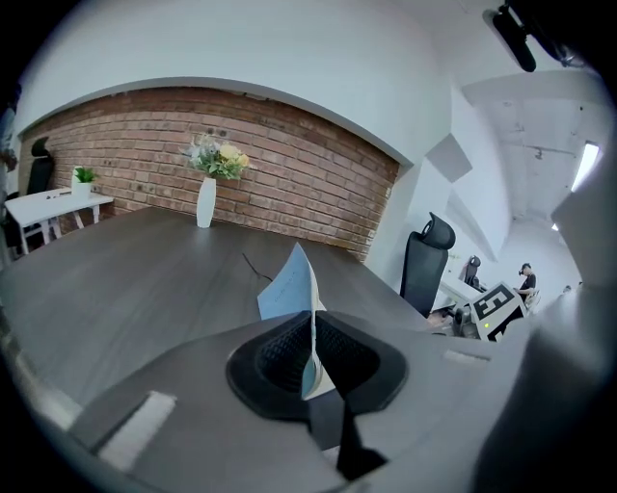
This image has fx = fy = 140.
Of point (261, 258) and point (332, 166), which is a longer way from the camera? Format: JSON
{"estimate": "point (332, 166)"}
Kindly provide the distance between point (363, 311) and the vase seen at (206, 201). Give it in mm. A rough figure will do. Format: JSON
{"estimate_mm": 683}
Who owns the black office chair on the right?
The photo can't tell that.
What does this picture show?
A wide fisheye view from a gripper holding a thin light-blue item over a dark table, with flowers in a white vase, a brick wall and an office area behind.
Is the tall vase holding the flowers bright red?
No, the tall vase is white.
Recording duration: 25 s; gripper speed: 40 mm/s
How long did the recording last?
The recording lasted 25 s.
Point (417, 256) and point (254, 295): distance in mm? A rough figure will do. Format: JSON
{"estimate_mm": 783}
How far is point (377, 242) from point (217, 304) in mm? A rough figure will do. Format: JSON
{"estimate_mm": 959}
